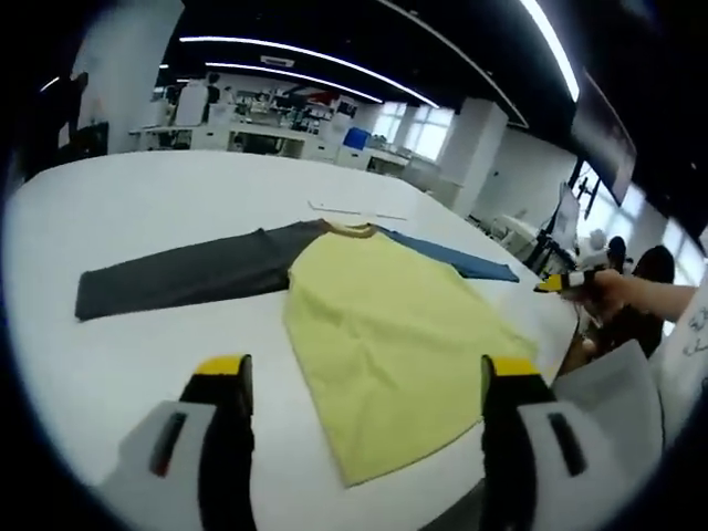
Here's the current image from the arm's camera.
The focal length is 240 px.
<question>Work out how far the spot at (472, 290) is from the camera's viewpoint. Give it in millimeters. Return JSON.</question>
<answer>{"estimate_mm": 429}</answer>
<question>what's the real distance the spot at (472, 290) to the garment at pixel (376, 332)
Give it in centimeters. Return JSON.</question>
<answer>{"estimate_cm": 26.0}</answer>
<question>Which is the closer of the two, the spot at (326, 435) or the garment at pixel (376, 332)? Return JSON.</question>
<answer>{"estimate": "spot at (326, 435)"}</answer>
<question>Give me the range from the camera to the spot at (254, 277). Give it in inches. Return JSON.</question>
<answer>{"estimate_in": 11.0}</answer>
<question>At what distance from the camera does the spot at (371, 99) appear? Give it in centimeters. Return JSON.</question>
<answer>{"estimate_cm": 555.2}</answer>
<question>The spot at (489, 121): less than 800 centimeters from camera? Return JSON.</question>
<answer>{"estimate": true}</answer>
